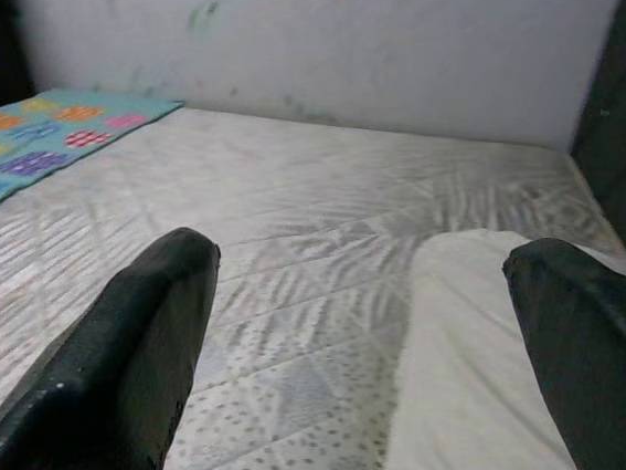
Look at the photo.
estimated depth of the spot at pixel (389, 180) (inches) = 41.8
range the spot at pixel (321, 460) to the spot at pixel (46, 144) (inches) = 45.0
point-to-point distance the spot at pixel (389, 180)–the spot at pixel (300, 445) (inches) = 27.5
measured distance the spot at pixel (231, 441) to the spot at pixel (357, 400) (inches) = 6.1
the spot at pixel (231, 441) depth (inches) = 19.6
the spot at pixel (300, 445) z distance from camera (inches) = 19.5
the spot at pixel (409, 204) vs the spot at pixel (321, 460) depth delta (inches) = 19.2
